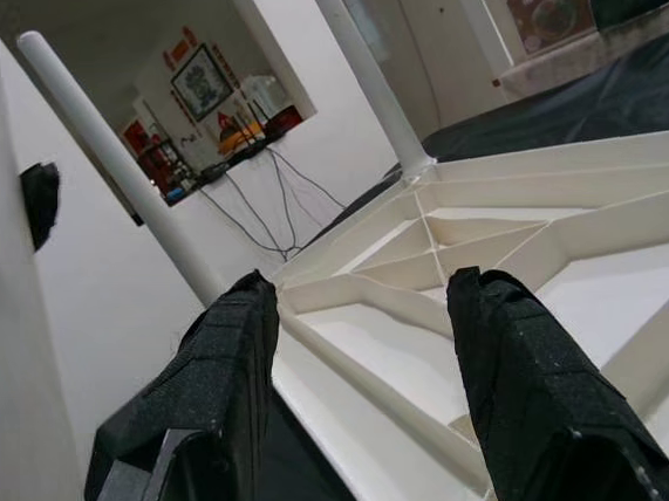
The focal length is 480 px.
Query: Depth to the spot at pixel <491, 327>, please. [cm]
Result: around 8.1 cm
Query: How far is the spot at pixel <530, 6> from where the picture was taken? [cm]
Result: around 100.8 cm
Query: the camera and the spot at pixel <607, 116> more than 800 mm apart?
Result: no
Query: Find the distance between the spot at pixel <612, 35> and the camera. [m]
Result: around 0.912 m
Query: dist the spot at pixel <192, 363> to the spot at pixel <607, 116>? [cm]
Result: around 58.1 cm
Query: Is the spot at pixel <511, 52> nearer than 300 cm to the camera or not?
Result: yes
